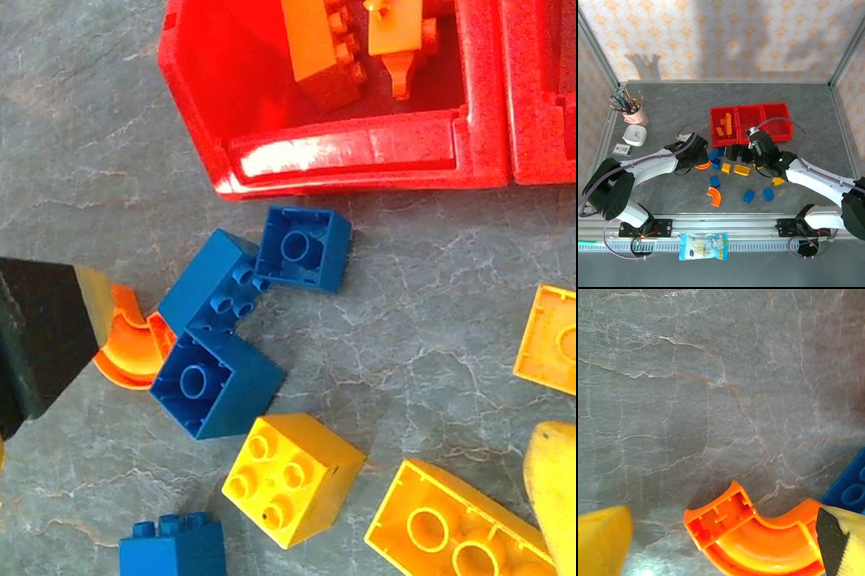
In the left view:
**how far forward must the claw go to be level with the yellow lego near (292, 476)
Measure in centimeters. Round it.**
6cm more.

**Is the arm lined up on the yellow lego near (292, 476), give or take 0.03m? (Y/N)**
N.

